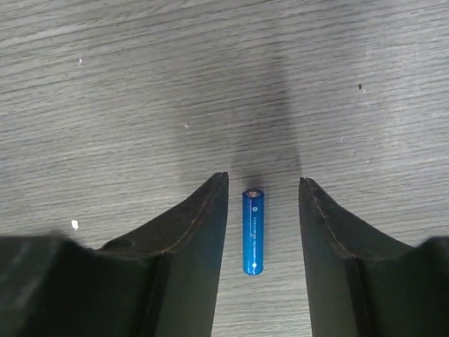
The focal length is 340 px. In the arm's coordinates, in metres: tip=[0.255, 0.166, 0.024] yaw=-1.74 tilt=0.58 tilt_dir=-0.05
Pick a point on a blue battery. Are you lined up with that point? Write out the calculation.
Blue battery: at (252, 198)
Spot straight below the gripper: (264, 175)
Offset right in the picture ≈ -0.005 m
Offset up in the picture ≈ -0.009 m
Picture right, in the arm's axes = (cos(yaw), sin(yaw)) = (cos(-1.74), sin(-1.74)) = (-0.168, -0.986)
Picture up, in the arm's axes = (-sin(yaw), cos(yaw)) = (0.986, -0.168)
Move = offset right * picture right + offset up * picture up = -0.005 * (-0.168, -0.986) + (-0.009) * (0.986, -0.168) = (-0.008, 0.006) m
Goal = tip + move = (0.255, 0.166) + (-0.008, 0.006) = (0.247, 0.172) m
Length of the move = sqrt((-0.008)^2 + 0.006^2) = 0.010 m
Lined up (within 0.02 m)? 0.010 < 0.02, so yes
